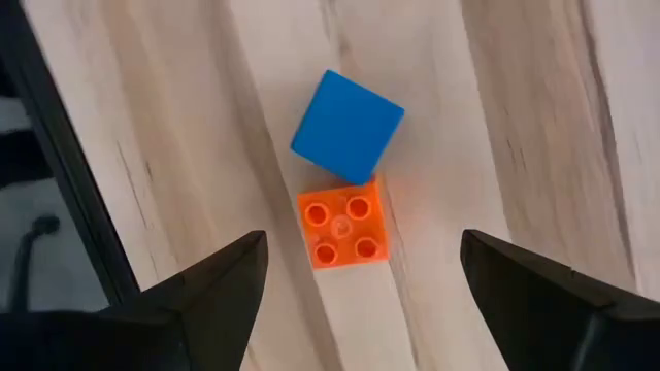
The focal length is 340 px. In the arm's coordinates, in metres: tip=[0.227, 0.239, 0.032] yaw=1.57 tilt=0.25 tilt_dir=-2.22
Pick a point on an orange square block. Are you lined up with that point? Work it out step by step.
Orange square block: pixel (343, 224)
Spot straight below the gripper: (374, 224)
Offset right in the picture ≈ -0.012 m
Offset up in the picture ≈ -0.001 m
Picture right, in the arm's axes = (cos(yaw), sin(yaw)) = (cos(1.57), sin(1.57)) = (0.001, 1.000)
Picture up, in the arm's axes = (-sin(yaw), cos(yaw)) = (-1.000, 0.001)
Move = offset right * picture right + offset up * picture up = -0.012 * (0.001, 1.000) + (-0.001) * (-1.000, 0.001) = (0.001, -0.012) m
Goal = tip + move = (0.227, 0.239) + (0.001, -0.012) = (0.228, 0.227) m
Length of the move = sqrt(0.001^2 + (-0.012)^2) = 0.012 m
Lined up (within 0.02 m)? 0.012 < 0.02, so yes
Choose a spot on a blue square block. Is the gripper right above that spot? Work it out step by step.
Blue square block: pixel (347, 126)
Spot straight below the gripper: (374, 224)
Offset right in the picture ≈ -0.010 m
Offset up in the picture ≈ 0.037 m
Picture right, in the arm's axes = (cos(yaw), sin(yaw)) = (cos(1.57), sin(1.57)) = (0.001, 1.000)
Picture up, in the arm's axes = (-sin(yaw), cos(yaw)) = (-1.000, 0.001)
Move = offset right * picture right + offset up * picture up = -0.010 * (0.001, 1.000) + 0.037 * (-1.000, 0.001) = (-0.037, -0.010) m
Goal = tip + move = (0.227, 0.239) + (-0.037, -0.010) = (0.190, 0.229) m
Length of the move = sqrt((-0.037)^2 + (-0.010)^2) = 0.038 m
Lined up (within 0.02 m)? 0.038 >= 0.02, so no
